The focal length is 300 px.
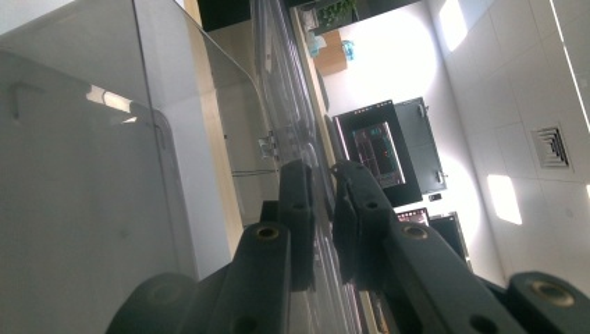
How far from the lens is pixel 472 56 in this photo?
325.0 centimetres

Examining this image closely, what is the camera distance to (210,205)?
34.3 cm

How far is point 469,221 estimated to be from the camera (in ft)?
12.423

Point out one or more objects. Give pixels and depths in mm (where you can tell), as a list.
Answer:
- box wall [84,173]: 196 mm
- clear lid [292,105]

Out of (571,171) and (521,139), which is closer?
(571,171)

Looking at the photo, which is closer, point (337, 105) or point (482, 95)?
point (482, 95)

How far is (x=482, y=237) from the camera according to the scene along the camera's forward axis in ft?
12.368

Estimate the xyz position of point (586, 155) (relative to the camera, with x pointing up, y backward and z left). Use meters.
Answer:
(0.083, -2.245, -2.181)

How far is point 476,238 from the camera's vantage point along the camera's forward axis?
12.405ft

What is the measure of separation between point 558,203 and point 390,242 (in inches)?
136.90

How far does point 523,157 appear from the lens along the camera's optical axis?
2912 mm

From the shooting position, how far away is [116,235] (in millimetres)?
208

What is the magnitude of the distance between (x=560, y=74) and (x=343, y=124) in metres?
1.837

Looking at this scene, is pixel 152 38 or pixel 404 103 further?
pixel 404 103

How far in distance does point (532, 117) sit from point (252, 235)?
3.374 meters

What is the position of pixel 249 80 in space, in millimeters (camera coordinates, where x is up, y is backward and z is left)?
(78, -273, 40)

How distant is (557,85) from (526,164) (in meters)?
0.869

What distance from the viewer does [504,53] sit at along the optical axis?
276.7cm
